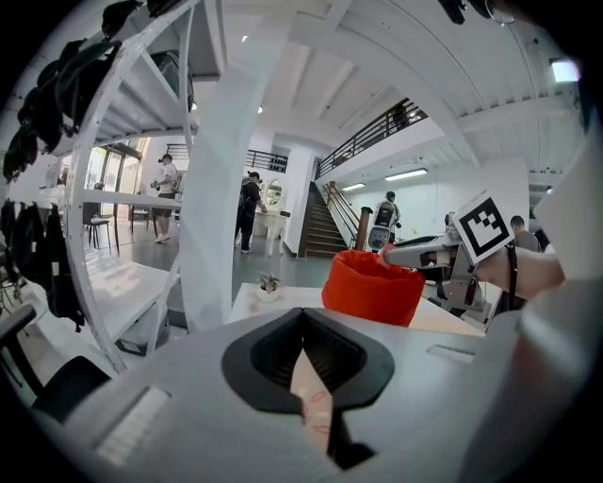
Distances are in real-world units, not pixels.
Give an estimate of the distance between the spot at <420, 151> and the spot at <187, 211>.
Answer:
3378 millimetres
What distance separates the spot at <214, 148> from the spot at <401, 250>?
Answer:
740 millimetres
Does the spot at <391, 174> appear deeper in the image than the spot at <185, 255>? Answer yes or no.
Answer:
Yes
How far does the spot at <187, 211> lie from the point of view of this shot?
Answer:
519 millimetres
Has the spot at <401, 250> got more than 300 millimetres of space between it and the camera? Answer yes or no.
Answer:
No
